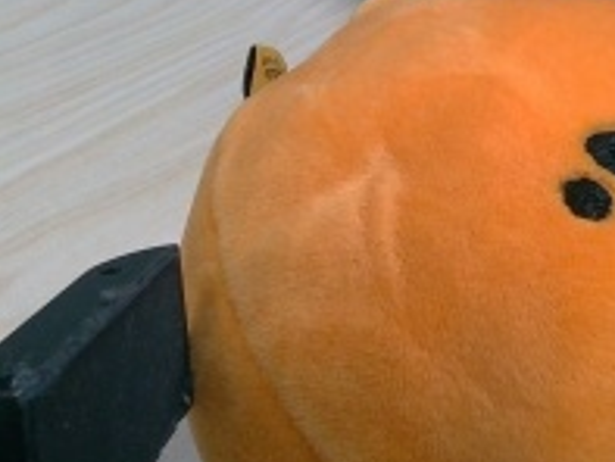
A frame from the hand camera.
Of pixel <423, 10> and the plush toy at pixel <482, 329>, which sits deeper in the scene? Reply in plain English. That's pixel <423, 10>.
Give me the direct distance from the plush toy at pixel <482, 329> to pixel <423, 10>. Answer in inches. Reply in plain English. Approximately 2 inches.
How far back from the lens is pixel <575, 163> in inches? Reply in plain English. It's about 3 inches away.
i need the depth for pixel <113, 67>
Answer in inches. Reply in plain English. Depth: 10 inches.
